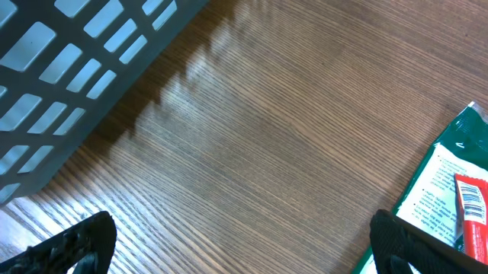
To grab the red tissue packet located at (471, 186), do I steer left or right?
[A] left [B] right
B
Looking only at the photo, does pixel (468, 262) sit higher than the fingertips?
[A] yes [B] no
B
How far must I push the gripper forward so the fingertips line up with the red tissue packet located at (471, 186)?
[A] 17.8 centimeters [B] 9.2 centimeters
B
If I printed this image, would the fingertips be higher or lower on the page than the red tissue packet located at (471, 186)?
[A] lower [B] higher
A
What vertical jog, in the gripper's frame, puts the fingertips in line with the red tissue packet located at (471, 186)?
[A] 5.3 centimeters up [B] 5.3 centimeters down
B
